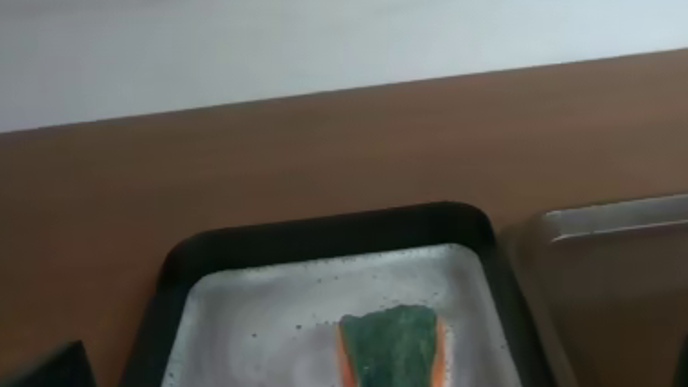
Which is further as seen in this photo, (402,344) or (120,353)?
(120,353)

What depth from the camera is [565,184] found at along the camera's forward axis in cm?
42.9

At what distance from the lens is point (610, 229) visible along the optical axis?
373mm

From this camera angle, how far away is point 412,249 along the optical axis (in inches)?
14.33

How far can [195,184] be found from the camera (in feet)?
1.648

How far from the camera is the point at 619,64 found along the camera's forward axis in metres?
0.597

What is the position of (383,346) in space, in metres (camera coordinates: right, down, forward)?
(0.019, 0.072, 0.282)

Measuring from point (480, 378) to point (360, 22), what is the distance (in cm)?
40.7

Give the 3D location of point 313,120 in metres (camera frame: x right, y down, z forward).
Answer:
(-0.029, -0.071, 0.575)

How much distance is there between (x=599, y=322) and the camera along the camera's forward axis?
313 mm

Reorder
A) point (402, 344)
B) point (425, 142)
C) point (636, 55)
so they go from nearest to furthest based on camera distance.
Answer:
point (402, 344) → point (425, 142) → point (636, 55)

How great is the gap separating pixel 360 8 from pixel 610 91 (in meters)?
0.259

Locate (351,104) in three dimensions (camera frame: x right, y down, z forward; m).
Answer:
(0.008, -0.091, 0.597)

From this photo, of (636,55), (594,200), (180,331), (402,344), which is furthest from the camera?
(636,55)

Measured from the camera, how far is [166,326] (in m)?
0.330

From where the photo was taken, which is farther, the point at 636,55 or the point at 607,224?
the point at 636,55

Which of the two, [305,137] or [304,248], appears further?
[305,137]

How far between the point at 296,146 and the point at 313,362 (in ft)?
0.870

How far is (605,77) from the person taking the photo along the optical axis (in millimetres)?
576

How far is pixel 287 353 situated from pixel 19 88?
471 mm

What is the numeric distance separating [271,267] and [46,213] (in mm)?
233

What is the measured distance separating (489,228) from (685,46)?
43.0cm

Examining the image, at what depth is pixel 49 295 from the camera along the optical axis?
1.328ft
